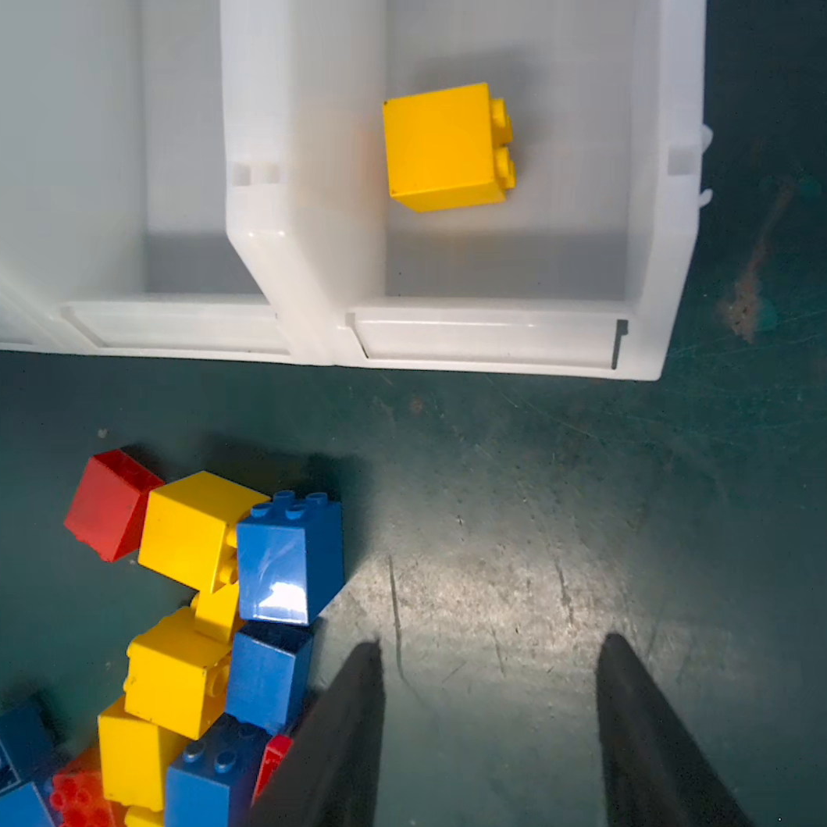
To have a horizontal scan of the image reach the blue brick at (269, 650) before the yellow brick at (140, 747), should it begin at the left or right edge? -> right
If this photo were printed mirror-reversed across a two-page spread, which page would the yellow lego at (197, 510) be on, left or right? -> right
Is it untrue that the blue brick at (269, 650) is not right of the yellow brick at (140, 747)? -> yes
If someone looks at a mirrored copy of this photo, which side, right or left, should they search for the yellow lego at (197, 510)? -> right
